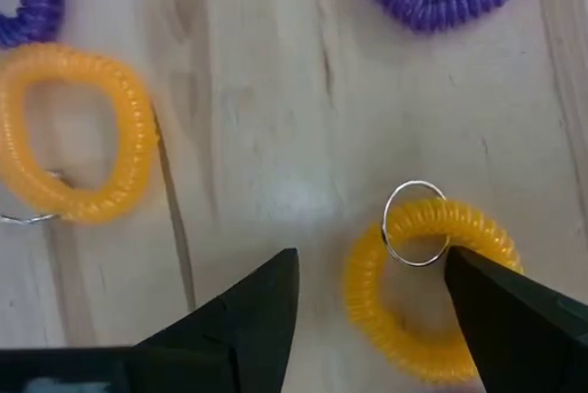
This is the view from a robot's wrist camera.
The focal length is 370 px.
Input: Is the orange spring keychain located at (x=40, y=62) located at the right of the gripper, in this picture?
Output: No
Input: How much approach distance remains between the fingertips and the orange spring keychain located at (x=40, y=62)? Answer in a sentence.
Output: Moving straight along its axis, the tool tip reaches the level of the orange spring keychain located at (x=40, y=62) after 1.2 centimetres.
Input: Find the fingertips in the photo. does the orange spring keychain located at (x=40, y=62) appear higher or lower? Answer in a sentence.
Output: In the photo, the orange spring keychain located at (x=40, y=62) appears higher than the fingertips.
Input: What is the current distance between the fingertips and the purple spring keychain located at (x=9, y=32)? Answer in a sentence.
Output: The distance separating the purple spring keychain located at (x=9, y=32) from the fingertips is 12.2 centimetres.
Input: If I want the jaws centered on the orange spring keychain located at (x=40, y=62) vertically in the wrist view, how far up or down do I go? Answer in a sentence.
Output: Aligning the fingers with the orange spring keychain located at (x=40, y=62), as seen in the wrist camera, takes a vertical move of 5.6 centimetres up.
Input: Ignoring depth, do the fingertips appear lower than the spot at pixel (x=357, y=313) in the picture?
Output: No.
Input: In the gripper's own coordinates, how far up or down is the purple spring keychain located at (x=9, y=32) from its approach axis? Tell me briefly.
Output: Shift 6.4 centimetres up.
